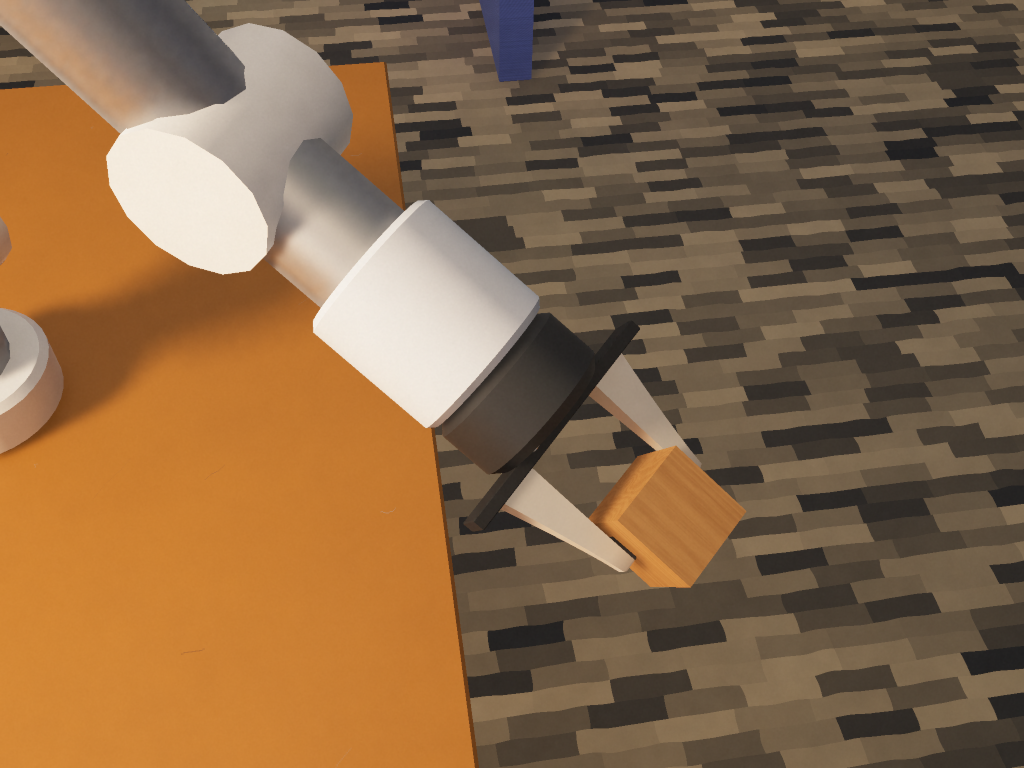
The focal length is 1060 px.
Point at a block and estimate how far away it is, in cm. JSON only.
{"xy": [668, 517], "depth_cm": 43.9}
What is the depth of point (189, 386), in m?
0.620
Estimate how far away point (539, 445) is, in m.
0.435
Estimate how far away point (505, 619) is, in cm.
137.9
